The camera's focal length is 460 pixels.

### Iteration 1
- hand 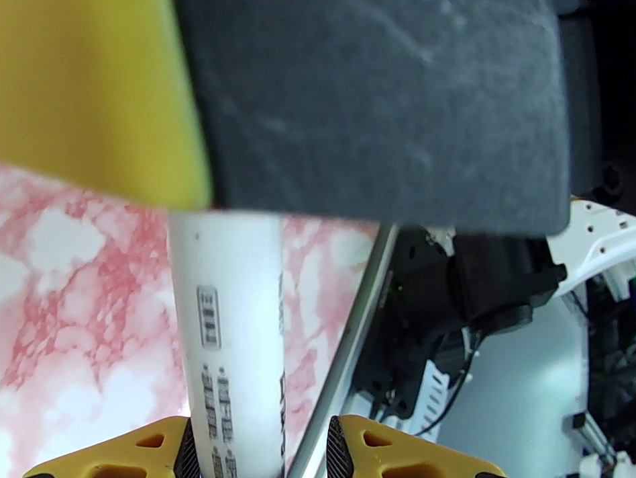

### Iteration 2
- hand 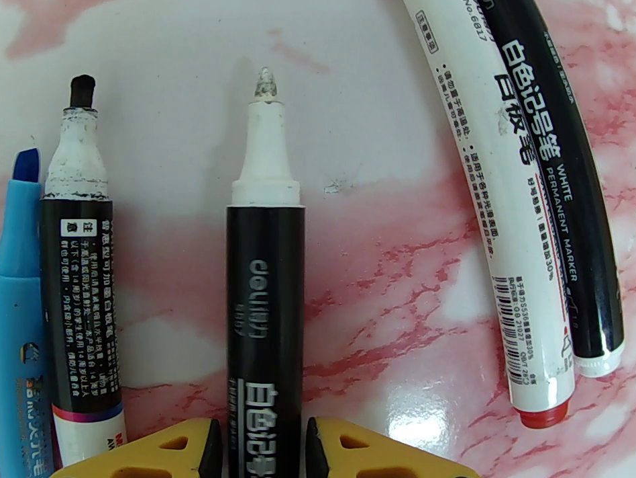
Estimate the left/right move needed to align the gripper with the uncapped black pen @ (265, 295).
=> Right by 0.6 cm.
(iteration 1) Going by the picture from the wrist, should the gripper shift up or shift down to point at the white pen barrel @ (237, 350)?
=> Up.
